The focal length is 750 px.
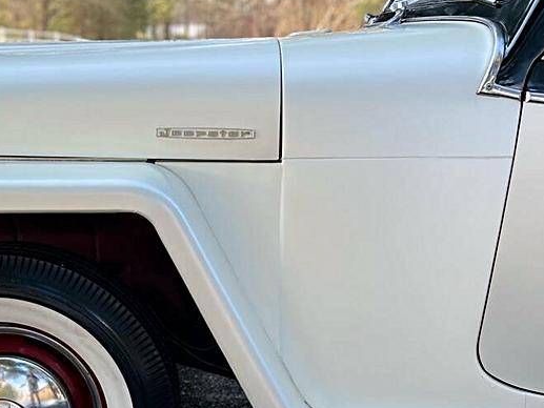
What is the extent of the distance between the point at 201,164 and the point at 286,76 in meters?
0.28

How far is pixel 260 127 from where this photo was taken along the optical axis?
1.78 meters

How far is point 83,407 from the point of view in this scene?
184 cm

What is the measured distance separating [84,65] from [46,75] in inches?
3.8

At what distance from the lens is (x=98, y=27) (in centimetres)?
2953

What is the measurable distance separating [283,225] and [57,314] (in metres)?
0.58

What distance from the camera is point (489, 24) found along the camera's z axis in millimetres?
1916

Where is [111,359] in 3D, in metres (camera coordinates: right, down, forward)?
(-0.39, 0.37, 1.76)

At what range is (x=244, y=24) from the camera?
953 inches

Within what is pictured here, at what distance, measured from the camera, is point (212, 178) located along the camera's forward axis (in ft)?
5.90

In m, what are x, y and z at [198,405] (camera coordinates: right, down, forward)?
(-0.28, 0.77, 2.81)

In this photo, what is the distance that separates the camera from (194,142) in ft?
5.92

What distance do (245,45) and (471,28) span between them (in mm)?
546

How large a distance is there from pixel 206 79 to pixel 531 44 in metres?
0.74

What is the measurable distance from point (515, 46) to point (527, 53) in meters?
0.03

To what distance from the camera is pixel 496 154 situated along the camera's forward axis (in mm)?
1766

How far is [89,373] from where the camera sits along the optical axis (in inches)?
71.0

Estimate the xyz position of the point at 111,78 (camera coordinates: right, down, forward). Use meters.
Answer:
(-0.39, -0.31, 1.83)
